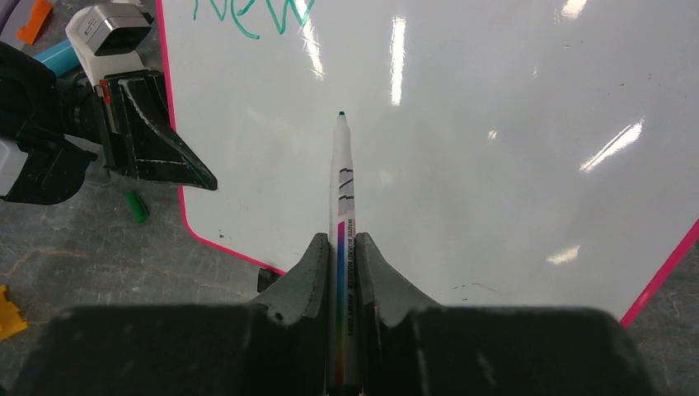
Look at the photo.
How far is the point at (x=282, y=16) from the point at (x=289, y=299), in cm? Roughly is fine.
24
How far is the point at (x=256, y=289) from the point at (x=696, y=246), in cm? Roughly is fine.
46
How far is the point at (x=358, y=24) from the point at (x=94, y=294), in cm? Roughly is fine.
43
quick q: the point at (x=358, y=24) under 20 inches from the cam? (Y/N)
Y
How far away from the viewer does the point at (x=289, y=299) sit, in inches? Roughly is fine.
3
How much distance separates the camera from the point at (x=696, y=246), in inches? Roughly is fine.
14
